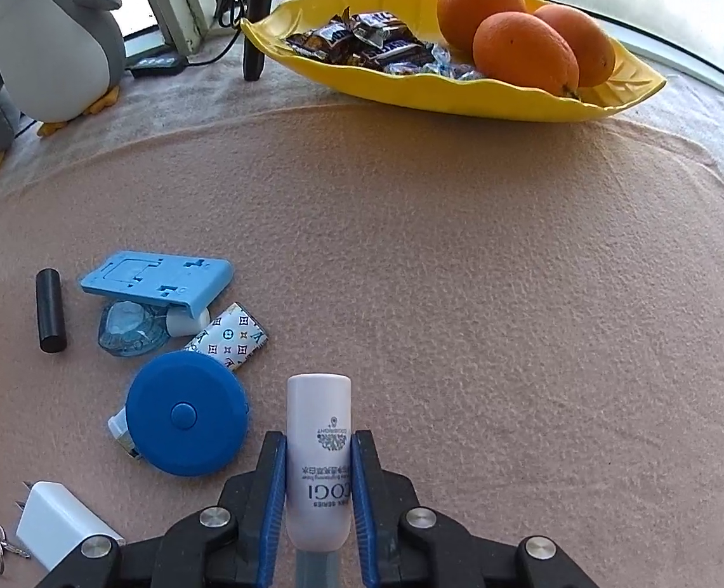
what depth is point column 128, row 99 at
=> About 11.4 inches from the camera.
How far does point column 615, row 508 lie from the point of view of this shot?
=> Estimated at 4.9 inches.
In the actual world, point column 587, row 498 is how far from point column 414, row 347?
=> 4.0 inches
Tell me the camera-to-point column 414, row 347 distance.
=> Estimated at 6.4 inches.
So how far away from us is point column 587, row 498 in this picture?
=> Roughly 5.0 inches.
